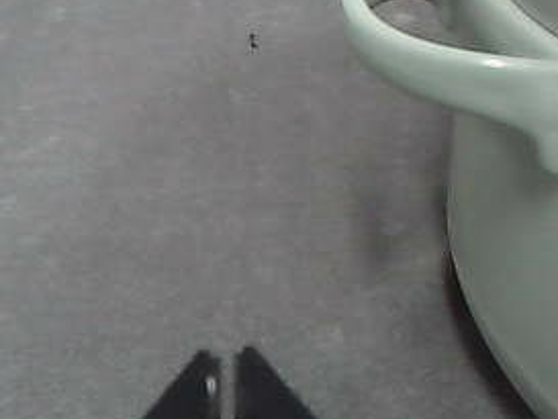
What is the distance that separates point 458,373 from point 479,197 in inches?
2.57

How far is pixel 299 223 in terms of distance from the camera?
0.349 metres

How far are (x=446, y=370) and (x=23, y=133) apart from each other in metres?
0.228

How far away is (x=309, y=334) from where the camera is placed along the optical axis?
0.992ft

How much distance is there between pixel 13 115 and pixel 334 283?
195 mm

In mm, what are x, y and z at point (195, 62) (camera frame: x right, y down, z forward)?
(-42, -74, 462)

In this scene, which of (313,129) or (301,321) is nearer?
(301,321)

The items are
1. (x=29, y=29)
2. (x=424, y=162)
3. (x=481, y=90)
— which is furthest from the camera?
(x=29, y=29)

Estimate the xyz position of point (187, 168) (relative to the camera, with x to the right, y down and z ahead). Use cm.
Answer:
(-3.8, -1.7, 38.5)

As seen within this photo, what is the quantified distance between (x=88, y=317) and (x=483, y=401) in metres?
0.131

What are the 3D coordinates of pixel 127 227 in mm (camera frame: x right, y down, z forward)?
(-58, 7, 355)

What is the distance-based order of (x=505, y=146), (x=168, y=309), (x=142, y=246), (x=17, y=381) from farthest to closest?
(x=142, y=246) > (x=168, y=309) > (x=17, y=381) > (x=505, y=146)

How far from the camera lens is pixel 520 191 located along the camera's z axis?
21.5cm

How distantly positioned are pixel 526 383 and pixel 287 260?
0.355 feet

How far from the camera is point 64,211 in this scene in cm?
36.6

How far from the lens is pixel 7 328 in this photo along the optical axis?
12.40 inches

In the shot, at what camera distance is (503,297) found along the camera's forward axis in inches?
9.59

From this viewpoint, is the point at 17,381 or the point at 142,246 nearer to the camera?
the point at 17,381

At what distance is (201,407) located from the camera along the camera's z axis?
0.110m

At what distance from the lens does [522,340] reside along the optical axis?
24.0cm

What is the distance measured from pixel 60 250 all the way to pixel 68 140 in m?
0.078

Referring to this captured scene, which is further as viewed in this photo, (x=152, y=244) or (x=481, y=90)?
(x=152, y=244)

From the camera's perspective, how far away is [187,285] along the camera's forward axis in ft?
1.068
